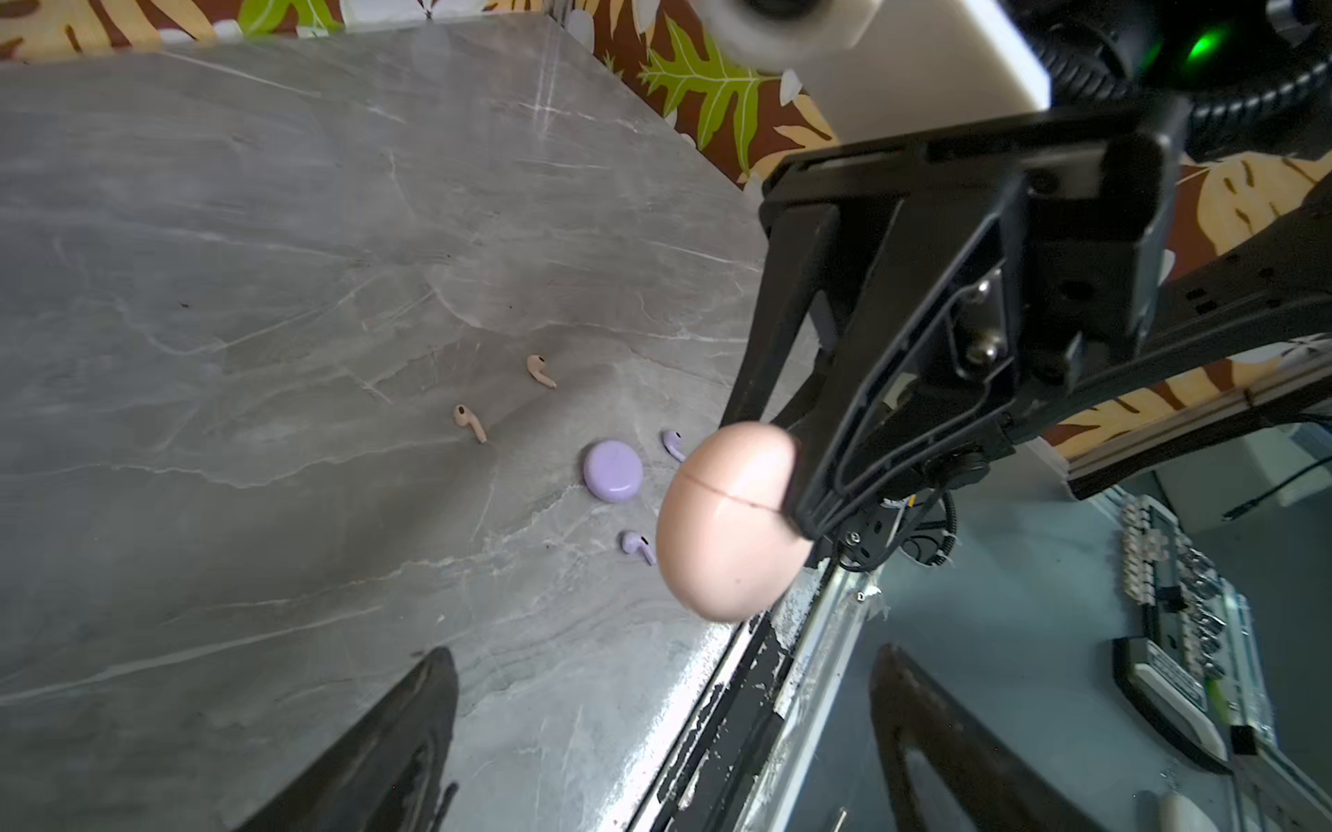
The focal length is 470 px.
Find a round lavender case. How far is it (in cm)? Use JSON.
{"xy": [612, 469], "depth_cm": 37.5}
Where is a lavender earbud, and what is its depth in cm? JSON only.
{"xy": [635, 544], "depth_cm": 36.7}
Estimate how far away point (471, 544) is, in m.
0.330
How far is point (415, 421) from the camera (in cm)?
35.5
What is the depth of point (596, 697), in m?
0.314
